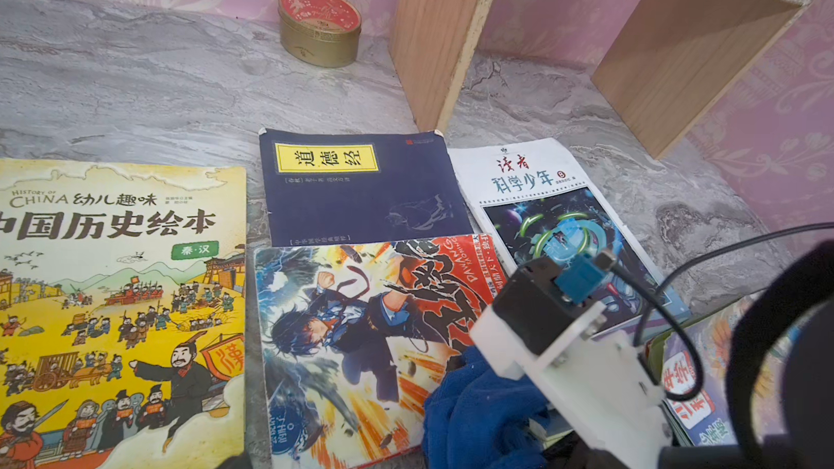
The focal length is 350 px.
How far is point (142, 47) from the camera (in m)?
0.362
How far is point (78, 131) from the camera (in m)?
0.289
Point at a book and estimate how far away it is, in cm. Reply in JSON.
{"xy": [370, 313], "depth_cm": 25.8}
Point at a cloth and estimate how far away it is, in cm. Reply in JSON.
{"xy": [480, 451], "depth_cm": 19.2}
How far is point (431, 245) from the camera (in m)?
0.302
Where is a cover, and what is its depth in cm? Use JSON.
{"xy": [89, 262], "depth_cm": 23.4}
